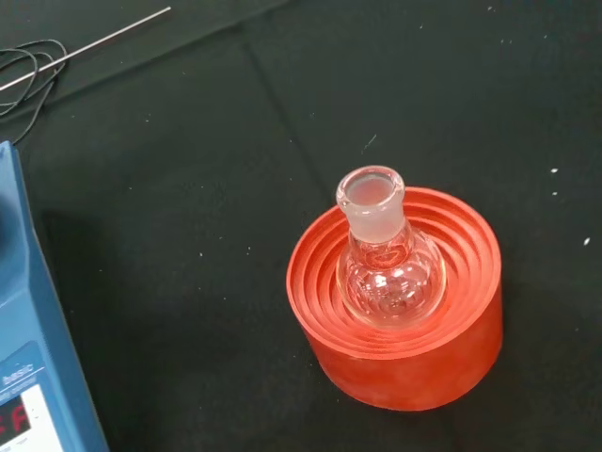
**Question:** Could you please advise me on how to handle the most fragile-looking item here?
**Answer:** Please grip the glass flask gently around its neck and lift it straight up, as it could break if squeezed or knocked.

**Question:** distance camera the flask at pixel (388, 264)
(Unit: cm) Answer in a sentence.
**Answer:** The flask at pixel (388, 264) sits about 24.2 centimetres away.

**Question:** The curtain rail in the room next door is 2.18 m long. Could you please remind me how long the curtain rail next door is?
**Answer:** The curtain rail next door is 2.18 m long.

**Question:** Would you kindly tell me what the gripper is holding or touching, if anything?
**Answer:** No gripper can be seen in this photo, and nothing appears to be held.

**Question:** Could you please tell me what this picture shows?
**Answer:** It shows a clear round glass flask resting on a ridged red-orange round stand on a dark surface, with part of a blue device with a display and a thin metal rod with a dark cable at the left.

